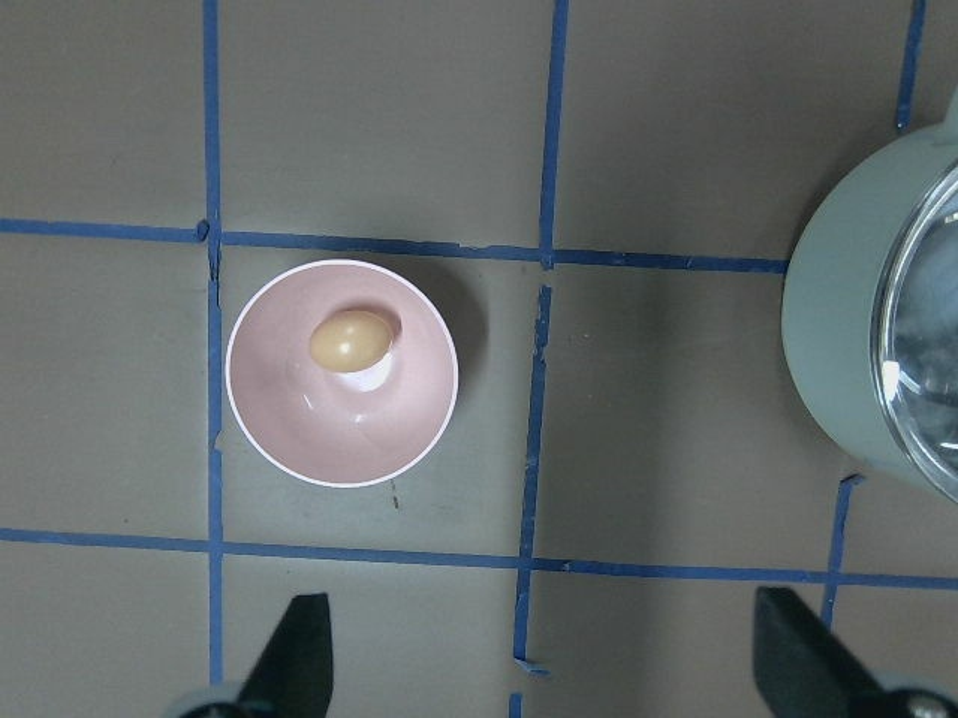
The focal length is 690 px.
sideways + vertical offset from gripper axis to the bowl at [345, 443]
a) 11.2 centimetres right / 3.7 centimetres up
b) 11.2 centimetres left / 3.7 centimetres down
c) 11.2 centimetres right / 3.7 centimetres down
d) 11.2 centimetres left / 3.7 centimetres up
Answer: b)
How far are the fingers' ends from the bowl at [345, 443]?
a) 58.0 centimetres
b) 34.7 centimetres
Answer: b)
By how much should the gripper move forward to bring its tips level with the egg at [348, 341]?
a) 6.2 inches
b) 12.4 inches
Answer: b)
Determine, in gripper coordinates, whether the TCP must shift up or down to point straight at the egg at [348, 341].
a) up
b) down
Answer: a)
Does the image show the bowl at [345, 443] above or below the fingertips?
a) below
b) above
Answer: b)
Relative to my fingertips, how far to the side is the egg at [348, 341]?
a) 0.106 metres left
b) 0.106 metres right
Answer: a)
